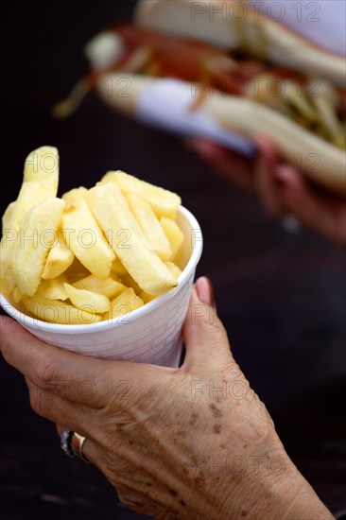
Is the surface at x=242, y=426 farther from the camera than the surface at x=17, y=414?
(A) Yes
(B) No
B
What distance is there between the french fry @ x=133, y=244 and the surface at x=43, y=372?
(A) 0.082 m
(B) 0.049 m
A
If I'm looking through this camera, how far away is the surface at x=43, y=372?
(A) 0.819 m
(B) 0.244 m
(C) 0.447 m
C
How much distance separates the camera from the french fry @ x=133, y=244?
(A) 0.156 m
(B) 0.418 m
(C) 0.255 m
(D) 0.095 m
B
